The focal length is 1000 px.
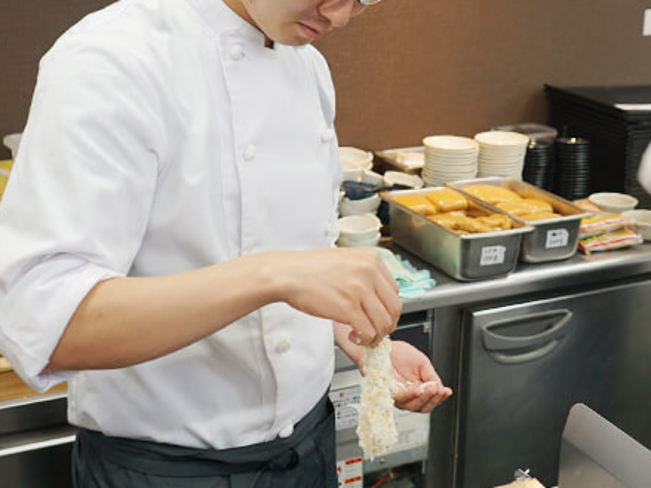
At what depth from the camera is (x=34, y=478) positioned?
2.03m

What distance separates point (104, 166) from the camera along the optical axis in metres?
1.16

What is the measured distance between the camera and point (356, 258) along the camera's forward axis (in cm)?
113

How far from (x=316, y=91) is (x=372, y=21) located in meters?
1.66

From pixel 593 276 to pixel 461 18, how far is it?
3.46 ft

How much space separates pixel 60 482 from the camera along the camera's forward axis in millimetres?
2060

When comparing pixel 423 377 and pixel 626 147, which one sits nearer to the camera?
pixel 423 377

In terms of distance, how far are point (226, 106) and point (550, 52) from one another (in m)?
2.35

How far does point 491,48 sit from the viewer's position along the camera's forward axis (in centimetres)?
333

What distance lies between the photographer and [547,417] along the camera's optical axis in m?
2.73

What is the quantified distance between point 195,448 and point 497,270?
1279mm

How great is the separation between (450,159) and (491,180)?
0.14 meters

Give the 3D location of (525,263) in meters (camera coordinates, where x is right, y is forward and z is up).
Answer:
(0.53, 2.62, -0.05)

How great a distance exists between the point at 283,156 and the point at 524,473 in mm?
600

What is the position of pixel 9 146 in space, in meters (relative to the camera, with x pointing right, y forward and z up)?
(-0.80, 2.58, 0.25)

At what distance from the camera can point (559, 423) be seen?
275 cm

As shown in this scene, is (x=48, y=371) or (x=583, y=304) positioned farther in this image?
(x=583, y=304)

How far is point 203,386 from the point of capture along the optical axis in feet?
4.60

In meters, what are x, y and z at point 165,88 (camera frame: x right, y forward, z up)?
(-0.20, 1.25, 0.19)

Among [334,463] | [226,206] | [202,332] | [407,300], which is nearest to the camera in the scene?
[202,332]

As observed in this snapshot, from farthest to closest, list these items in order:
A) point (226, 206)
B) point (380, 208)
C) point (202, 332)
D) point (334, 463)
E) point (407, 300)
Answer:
1. point (380, 208)
2. point (407, 300)
3. point (334, 463)
4. point (226, 206)
5. point (202, 332)

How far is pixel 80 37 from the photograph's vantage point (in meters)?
1.24

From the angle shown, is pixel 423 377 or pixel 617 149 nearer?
pixel 423 377
